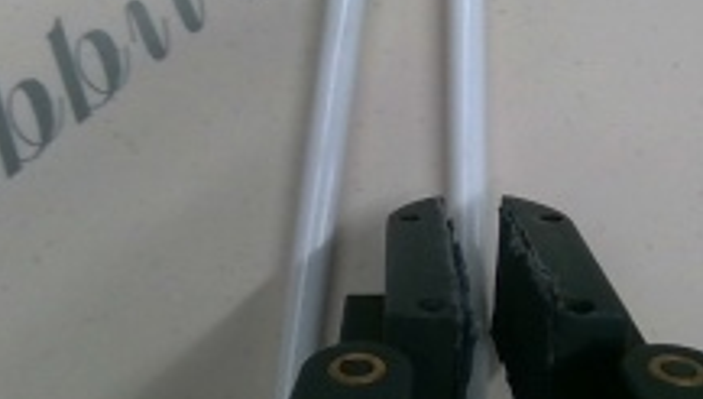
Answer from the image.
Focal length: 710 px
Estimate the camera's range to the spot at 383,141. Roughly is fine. 124 millimeters.
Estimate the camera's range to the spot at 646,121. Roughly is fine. 128 millimeters.
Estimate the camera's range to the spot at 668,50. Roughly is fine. 132 millimeters.
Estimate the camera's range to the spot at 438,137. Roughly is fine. 125 millimeters.
